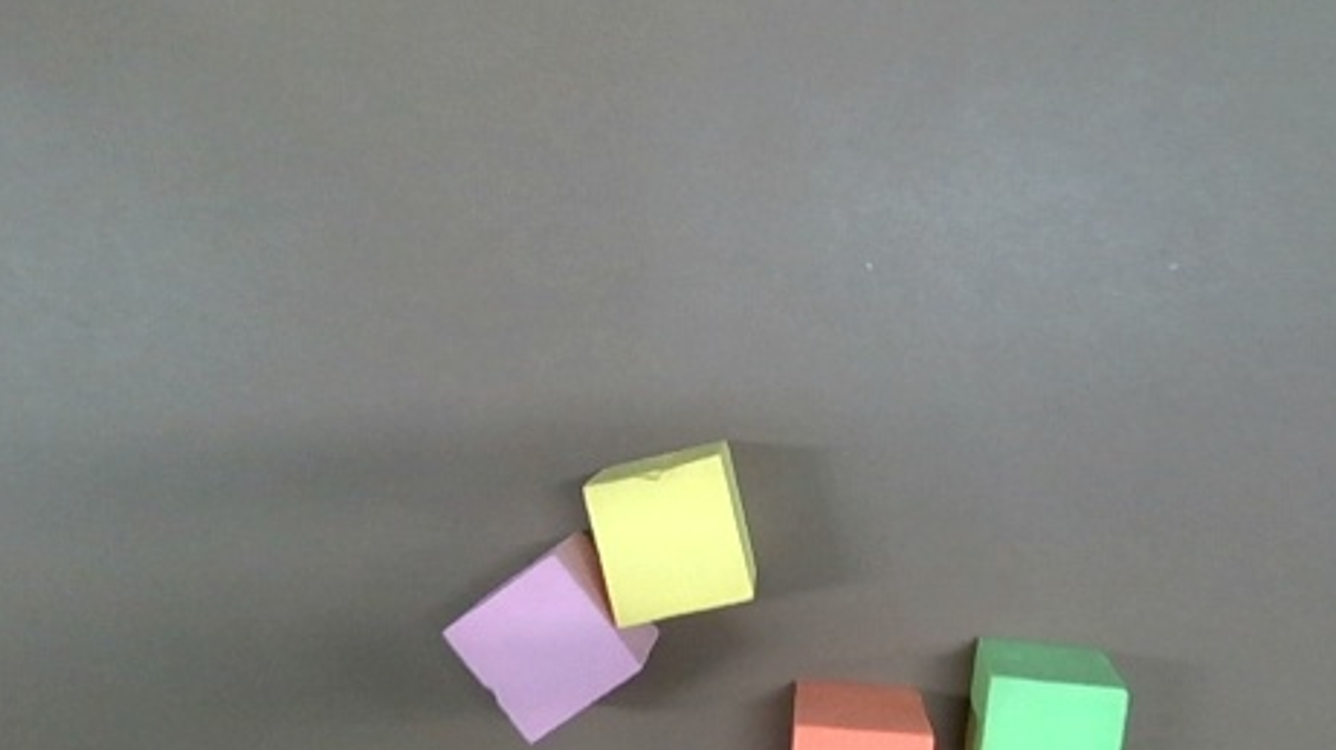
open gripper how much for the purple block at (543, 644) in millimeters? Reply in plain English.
The width of the purple block at (543, 644) is 64mm.
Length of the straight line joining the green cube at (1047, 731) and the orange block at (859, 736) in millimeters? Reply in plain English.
Straight-line distance, the green cube at (1047, 731) to the orange block at (859, 736): 81mm.
